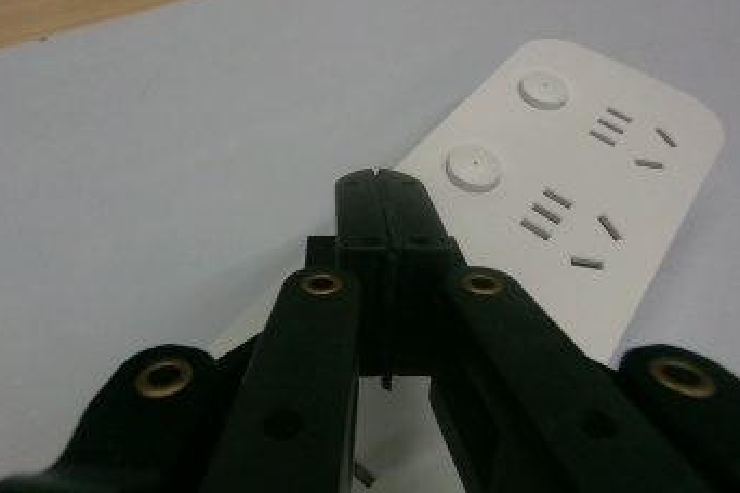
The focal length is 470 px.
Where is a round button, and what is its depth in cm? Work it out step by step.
Location: (474, 167)
Edge pixels: (446, 168), (498, 168)
Apparent size = 498 - 446 = 52 px
Actual size ~ 1.4 cm
Depth = focal length * actual size / apparent size = 470 * 1.4 / 52 = 12.7 cm
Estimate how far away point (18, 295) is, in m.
0.14
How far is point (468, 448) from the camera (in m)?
0.07
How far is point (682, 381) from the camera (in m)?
0.06
